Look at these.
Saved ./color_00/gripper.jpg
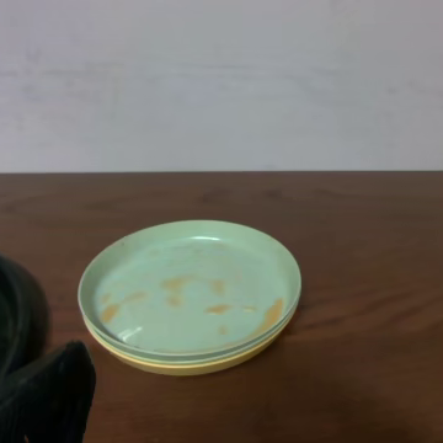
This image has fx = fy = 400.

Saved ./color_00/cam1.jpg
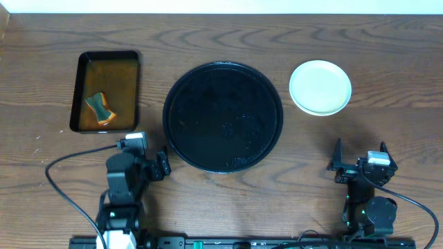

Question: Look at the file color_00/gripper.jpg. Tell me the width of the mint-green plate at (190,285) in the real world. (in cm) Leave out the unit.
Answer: 17.8

